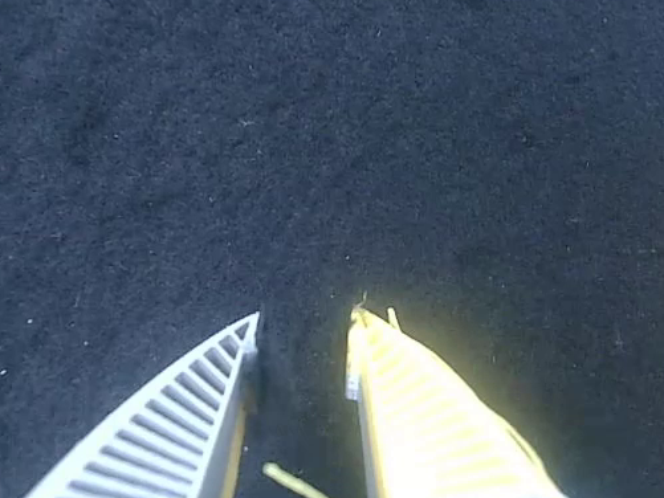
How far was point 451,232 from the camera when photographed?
0.20 meters

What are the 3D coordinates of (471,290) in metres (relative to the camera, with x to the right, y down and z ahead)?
(0.044, 0.013, 0.191)

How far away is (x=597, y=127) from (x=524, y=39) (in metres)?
0.04

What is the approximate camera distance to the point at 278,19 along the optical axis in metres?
0.22

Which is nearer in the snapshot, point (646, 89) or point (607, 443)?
point (607, 443)

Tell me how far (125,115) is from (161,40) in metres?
0.03

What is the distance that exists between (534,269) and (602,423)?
2.00 inches

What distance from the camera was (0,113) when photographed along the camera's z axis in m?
0.18

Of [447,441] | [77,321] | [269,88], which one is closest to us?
[447,441]

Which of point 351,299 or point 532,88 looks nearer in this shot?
point 351,299

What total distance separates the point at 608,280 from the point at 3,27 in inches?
8.45

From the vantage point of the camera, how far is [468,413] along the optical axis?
9.6 centimetres

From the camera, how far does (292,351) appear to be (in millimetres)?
175

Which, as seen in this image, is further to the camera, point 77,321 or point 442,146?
point 442,146

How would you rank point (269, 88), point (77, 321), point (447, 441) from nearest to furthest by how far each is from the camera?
point (447, 441), point (77, 321), point (269, 88)

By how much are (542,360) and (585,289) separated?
0.099 ft

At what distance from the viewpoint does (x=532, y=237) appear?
0.20 metres

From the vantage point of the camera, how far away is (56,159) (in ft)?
0.60

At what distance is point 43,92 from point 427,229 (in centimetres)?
12.9

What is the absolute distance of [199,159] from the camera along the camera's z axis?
19.1 cm

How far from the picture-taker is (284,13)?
217 mm

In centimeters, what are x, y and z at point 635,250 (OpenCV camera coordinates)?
(10.4, 0.1, 20.7)

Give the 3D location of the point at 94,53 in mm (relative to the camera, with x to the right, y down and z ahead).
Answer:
(-77, -64, 198)
